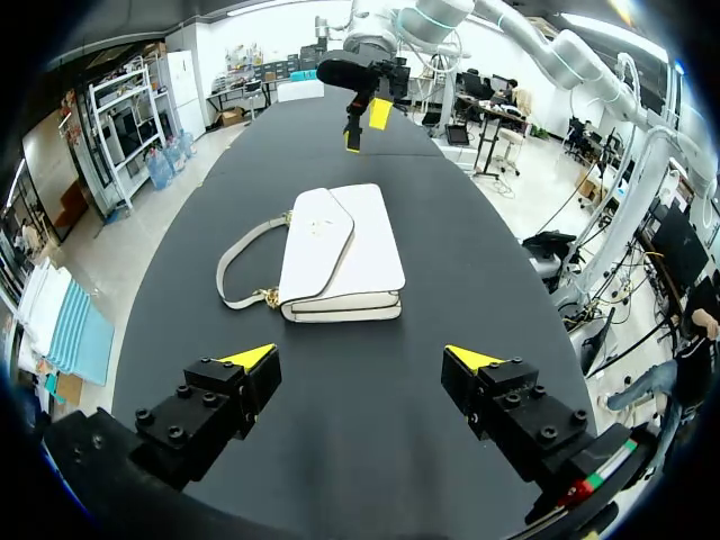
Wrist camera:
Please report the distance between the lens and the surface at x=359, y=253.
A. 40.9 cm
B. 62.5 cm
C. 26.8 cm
C.
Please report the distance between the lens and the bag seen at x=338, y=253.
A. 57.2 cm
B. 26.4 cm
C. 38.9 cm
B.
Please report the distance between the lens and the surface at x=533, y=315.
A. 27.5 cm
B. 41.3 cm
A.
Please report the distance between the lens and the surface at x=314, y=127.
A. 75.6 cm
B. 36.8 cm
A.
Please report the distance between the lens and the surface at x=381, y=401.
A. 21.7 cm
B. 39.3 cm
A.
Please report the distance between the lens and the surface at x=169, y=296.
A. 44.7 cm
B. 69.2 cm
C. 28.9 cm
C.
